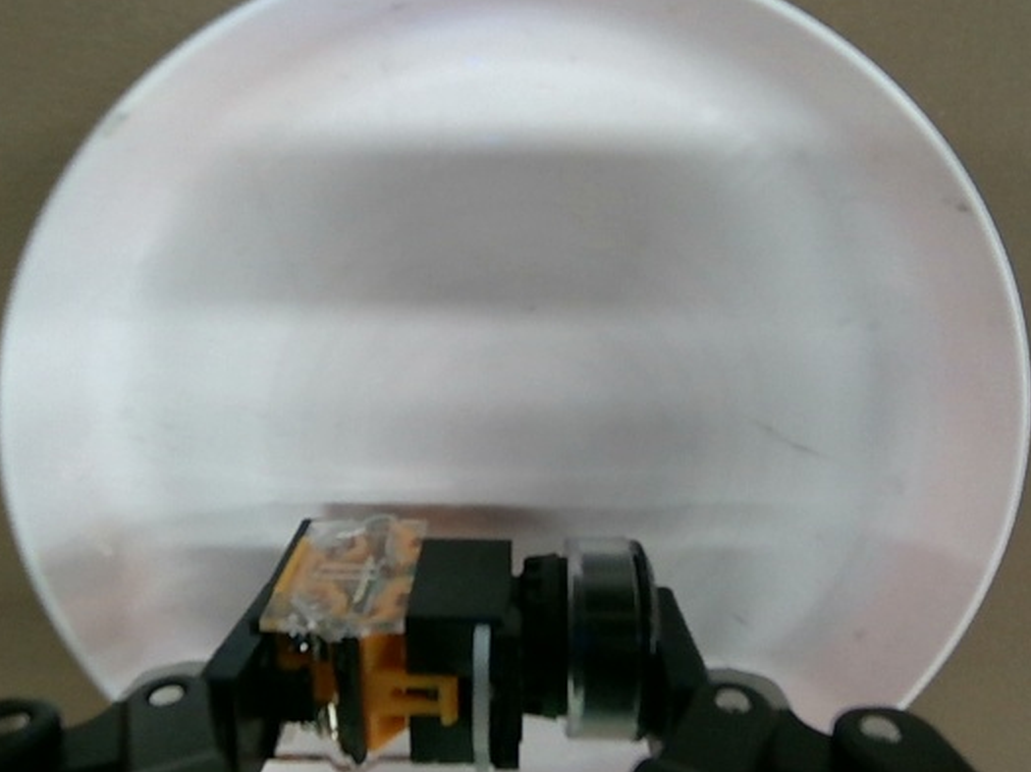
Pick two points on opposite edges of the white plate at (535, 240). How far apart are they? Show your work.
True size ≈ 17.0 cm
Edge pixels: (11, 302), (1024, 342)
Size in the image = sqrt((1024 - 11)^2 + (342 - 302)^2) = 1014 px
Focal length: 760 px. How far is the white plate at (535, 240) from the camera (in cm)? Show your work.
Depth = focal length * true size / size in the image = 760 * 17.0 / 1014 = 12.7 cm
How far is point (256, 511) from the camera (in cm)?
15.6
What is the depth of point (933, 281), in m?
0.14
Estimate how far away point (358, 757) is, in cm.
12.2
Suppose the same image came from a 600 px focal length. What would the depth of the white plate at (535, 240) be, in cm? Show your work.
Depth = focal length * true size / size in the image = 600 * 17.0 / 1014 = 10.1 cm
